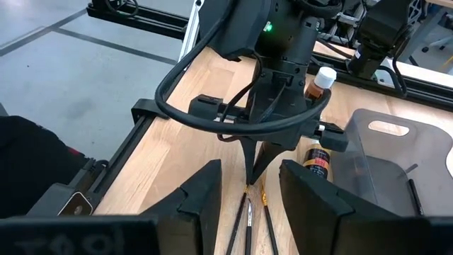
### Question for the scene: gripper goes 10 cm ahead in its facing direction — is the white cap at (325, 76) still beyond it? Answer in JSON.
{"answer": true}

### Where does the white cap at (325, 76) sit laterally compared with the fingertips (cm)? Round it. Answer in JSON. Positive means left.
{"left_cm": -13}

